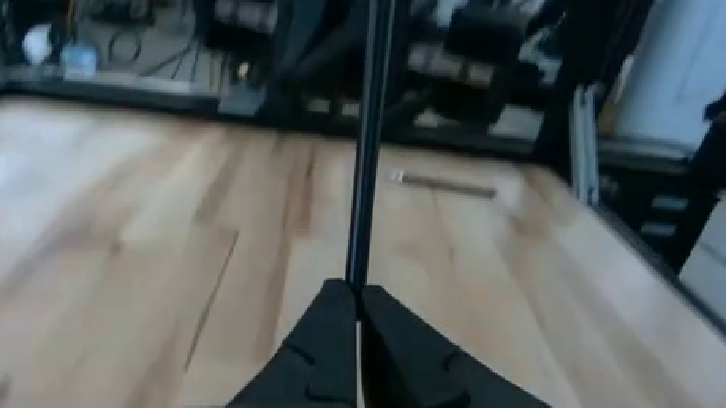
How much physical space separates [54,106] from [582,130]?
0.661 m

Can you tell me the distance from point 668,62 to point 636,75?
185mm

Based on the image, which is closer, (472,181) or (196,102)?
(472,181)

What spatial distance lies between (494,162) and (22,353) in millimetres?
577

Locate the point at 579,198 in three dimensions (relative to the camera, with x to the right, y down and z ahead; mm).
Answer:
(248, -6, 616)

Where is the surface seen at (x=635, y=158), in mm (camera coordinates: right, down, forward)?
(369, -61, 737)

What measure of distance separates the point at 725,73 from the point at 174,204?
3989 millimetres

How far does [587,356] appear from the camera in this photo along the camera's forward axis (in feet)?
1.128

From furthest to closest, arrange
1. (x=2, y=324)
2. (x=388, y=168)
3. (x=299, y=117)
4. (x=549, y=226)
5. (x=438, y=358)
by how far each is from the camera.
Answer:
(x=299, y=117) → (x=388, y=168) → (x=549, y=226) → (x=2, y=324) → (x=438, y=358)

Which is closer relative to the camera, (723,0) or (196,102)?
(196,102)

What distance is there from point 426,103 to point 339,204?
0.207 metres

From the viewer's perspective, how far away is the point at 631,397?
1.031 ft

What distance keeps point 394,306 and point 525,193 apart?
544 millimetres

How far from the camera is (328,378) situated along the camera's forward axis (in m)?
0.065

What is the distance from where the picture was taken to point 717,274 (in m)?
2.462

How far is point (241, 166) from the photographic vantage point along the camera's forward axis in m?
0.544

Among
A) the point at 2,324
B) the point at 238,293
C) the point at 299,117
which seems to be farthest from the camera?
the point at 299,117

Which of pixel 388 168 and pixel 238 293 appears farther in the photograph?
pixel 388 168

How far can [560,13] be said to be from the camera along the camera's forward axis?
63.5 cm

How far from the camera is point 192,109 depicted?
65.6 centimetres

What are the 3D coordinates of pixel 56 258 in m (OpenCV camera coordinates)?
(-0.214, 0.038, 0.336)

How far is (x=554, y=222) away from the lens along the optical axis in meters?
0.539

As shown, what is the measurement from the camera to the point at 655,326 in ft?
1.285
